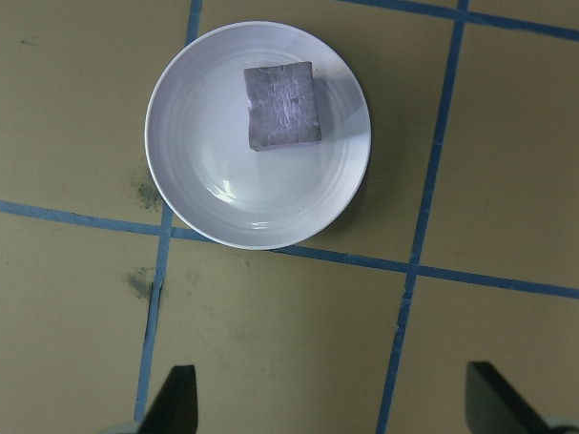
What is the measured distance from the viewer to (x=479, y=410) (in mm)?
135

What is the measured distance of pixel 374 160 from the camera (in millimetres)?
415

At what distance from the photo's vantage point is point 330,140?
40.9 centimetres

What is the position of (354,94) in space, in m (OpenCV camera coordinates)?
(0.057, -0.108, 0.387)

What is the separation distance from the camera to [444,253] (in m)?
0.423

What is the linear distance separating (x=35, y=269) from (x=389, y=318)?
13.66 inches

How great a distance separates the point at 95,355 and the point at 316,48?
1.181 feet

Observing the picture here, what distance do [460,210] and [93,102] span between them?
36.1cm

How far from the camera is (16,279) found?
432 mm

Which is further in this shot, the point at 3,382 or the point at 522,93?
the point at 3,382

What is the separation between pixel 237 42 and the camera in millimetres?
388

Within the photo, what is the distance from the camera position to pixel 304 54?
39.1 cm

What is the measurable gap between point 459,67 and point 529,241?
0.589 feet

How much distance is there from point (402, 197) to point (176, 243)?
0.220m

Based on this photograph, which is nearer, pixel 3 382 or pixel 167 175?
pixel 167 175

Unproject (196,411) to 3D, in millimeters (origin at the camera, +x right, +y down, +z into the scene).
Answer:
(-30, 63, 145)

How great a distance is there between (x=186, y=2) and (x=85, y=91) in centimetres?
12.5

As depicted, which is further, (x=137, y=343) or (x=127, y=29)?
(x=137, y=343)

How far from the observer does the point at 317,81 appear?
0.400m

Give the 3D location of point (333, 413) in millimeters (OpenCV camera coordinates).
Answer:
(44, 196, 442)

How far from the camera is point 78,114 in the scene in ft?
1.358
